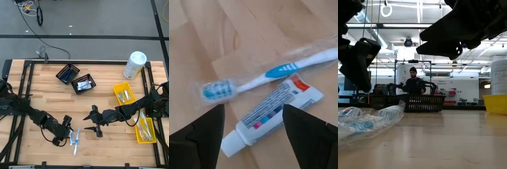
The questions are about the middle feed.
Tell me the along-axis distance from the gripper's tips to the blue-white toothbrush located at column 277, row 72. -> 5.3 cm.
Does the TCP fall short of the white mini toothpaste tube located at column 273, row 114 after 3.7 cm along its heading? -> No.
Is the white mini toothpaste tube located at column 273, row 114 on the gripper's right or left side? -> Right.
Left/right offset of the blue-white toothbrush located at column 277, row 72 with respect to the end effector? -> Right: 2.7 cm.
